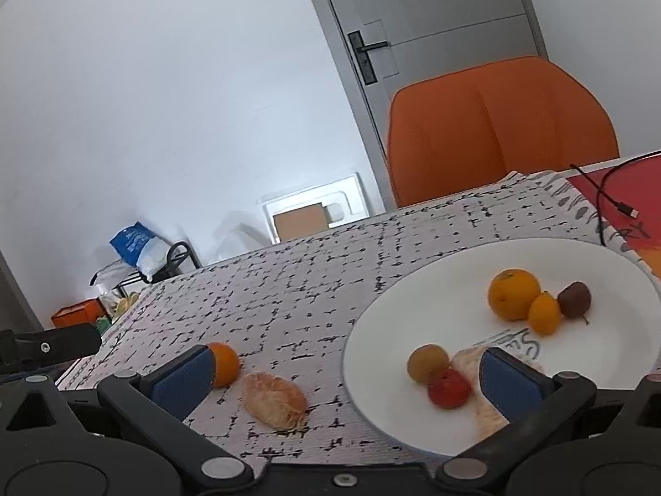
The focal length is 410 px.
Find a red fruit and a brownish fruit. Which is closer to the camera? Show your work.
Red fruit: pixel (448, 391), depth ≈ 22.2 cm
Brownish fruit: pixel (427, 360), depth ≈ 24.9 cm
Comparison: 22.2 < 24.9
Closer to the camera: red fruit
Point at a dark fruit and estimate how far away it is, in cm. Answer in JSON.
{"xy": [574, 300], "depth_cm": 24.4}
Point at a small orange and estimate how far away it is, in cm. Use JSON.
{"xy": [513, 290], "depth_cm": 26.7}
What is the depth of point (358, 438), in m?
0.24
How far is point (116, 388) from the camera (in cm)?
7.6
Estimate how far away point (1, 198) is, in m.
2.04
